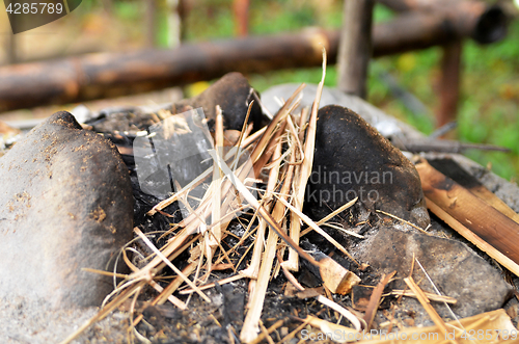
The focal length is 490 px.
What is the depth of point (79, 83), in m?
1.22
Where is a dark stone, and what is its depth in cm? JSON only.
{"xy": [440, 269], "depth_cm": 58.0}
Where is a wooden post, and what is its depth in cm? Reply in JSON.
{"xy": [449, 83], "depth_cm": 146.7}
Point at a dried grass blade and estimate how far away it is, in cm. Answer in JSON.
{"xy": [261, 209], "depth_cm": 58.7}
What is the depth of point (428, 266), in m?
0.58
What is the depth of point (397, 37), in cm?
138.3
